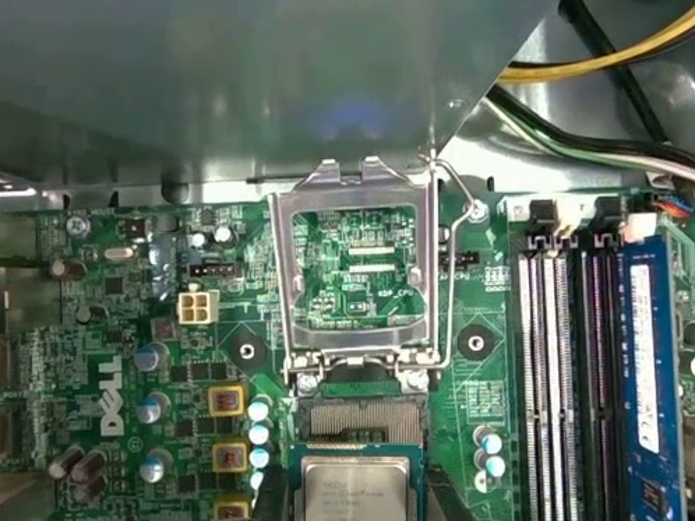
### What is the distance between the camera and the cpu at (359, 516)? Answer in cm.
From where the picture was taken, the cpu at (359, 516) is about 14.9 cm away.

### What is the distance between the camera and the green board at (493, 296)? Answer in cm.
From where the picture was taken, the green board at (493, 296) is about 18.4 cm away.

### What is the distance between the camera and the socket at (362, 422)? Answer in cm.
From where the picture was taken, the socket at (362, 422) is about 17.6 cm away.

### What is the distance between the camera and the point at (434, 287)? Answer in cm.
From where the picture was taken, the point at (434, 287) is about 17.0 cm away.

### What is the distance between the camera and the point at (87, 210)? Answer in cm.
From where the picture was taken, the point at (87, 210) is about 18.3 cm away.

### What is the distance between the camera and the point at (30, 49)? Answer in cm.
From where the picture was taken, the point at (30, 49) is about 8.2 cm away.

